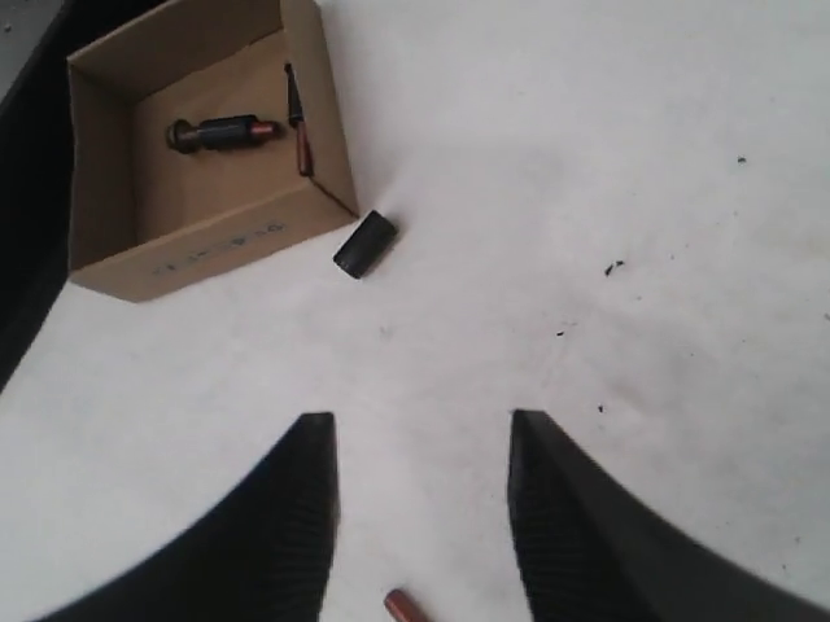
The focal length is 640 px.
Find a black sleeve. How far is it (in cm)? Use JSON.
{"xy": [365, 245], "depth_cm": 31.2}
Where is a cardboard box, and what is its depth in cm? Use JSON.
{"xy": [196, 253], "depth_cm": 32.8}
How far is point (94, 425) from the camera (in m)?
0.367
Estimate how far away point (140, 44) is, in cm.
36.6
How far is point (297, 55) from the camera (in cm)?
32.2
